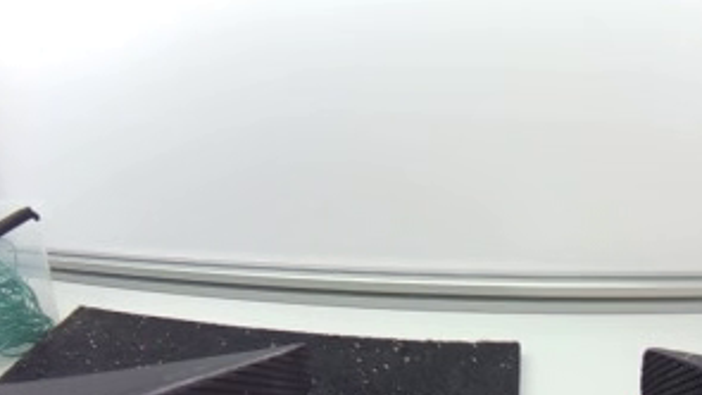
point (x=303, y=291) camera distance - 69.2 centimeters
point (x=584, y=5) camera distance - 52.0 centimeters
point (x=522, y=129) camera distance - 58.6 centimeters
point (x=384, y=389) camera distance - 48.8 centimeters
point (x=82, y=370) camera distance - 55.9 centimeters
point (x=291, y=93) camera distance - 65.4 centimeters
